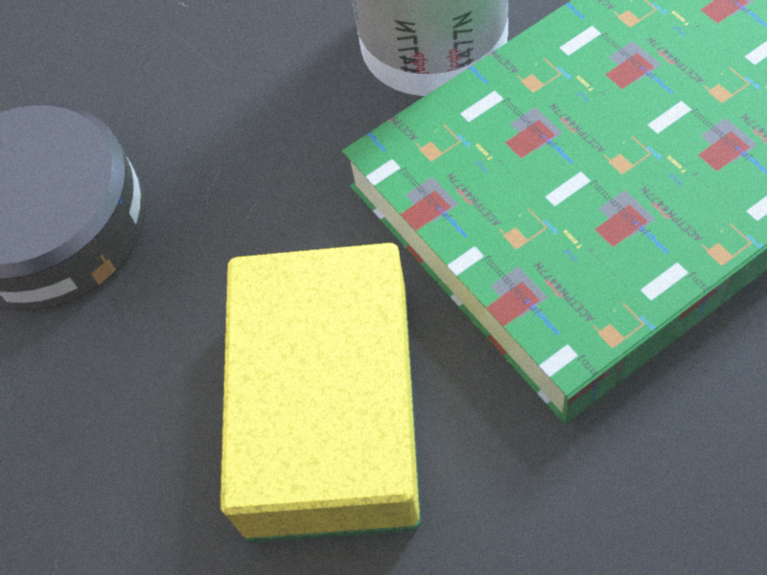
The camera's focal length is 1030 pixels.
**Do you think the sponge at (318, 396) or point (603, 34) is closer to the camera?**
the sponge at (318, 396)

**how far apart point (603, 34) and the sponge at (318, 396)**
7.9 in

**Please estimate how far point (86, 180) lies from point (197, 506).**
5.4 in

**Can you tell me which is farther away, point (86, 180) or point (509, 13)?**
point (509, 13)

